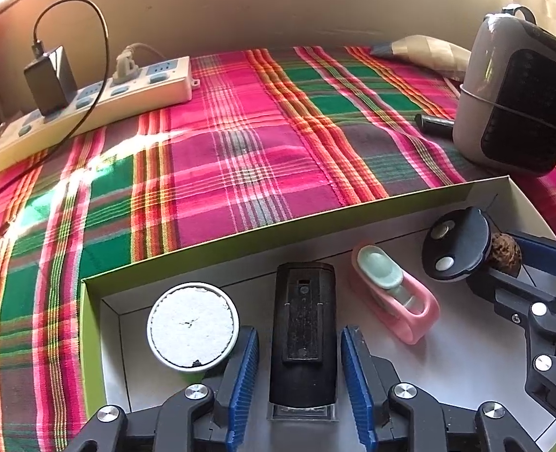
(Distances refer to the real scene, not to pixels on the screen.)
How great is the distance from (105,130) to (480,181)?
30.6 cm

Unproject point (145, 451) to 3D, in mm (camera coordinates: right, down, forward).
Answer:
(-38, 61, 60)

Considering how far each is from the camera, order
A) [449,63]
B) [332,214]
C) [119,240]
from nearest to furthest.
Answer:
[332,214]
[119,240]
[449,63]

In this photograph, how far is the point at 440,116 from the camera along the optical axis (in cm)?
26.1

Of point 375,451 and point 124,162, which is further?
point 124,162

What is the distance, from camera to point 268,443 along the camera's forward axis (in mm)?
97

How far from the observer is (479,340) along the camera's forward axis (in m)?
0.12

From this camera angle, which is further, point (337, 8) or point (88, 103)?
point (337, 8)

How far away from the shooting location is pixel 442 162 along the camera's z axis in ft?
0.69

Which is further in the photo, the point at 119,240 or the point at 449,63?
the point at 449,63

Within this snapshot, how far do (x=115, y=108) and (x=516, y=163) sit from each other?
0.36 meters

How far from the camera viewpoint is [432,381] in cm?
11.0

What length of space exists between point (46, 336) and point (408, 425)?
17.8cm

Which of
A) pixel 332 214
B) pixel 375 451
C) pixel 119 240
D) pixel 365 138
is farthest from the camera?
pixel 365 138

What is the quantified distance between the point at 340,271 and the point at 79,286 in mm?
145

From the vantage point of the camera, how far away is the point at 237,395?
0.248ft

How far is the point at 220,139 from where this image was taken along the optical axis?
0.22m

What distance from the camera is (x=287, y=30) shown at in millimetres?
403

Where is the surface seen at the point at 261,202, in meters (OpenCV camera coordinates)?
(-0.010, -0.014, 0.178)

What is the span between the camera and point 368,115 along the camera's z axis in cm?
24.9

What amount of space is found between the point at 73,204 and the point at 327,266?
0.611ft

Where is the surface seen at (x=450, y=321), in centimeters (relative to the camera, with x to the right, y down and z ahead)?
(8.7, 4.7, 12.8)

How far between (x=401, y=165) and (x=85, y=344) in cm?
21.7
